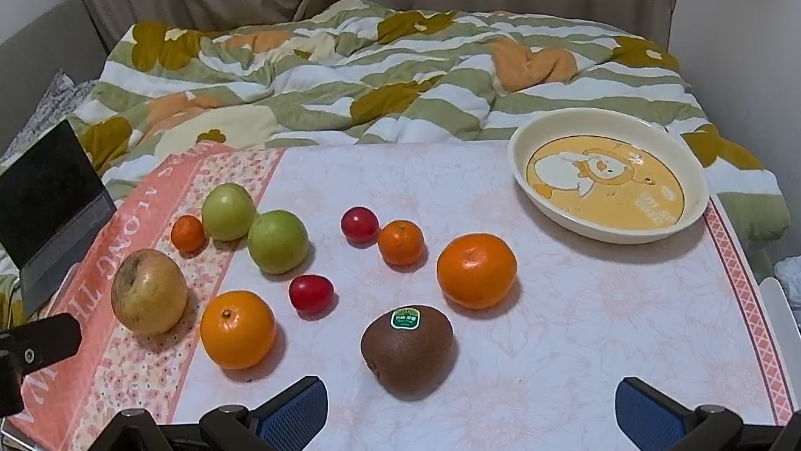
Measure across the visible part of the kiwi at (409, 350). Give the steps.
True span ≈ 6.1 cm
Edges: (376, 376), (449, 321)
Apparent span = √((449 − 376)² + (376 − 321)²) = 91 px
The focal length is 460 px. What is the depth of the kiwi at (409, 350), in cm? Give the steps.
Distance from the camera = focal length × true span / apparent span = 460 × 6.1 / 91 = 30.8 cm
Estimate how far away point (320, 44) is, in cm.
107.0
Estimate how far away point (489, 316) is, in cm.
34.0
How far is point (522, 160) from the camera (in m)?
0.437
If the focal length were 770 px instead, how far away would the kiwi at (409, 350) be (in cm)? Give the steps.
Distance from the camera = focal length × true span / apparent span = 770 × 6.1 / 91 = 51.6 cm
